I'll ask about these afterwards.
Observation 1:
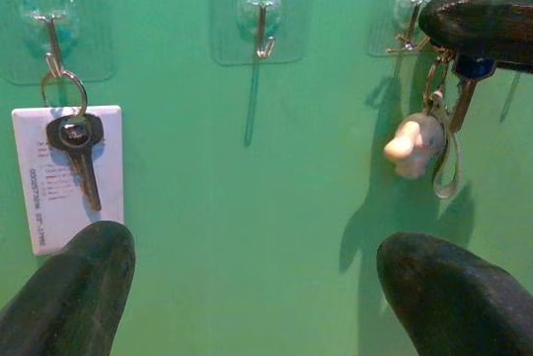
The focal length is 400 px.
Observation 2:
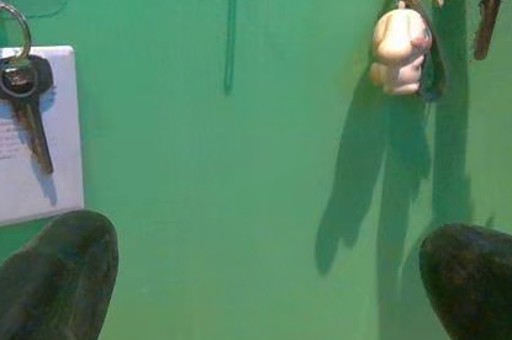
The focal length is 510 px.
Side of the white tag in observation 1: left.
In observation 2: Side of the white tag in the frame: left.
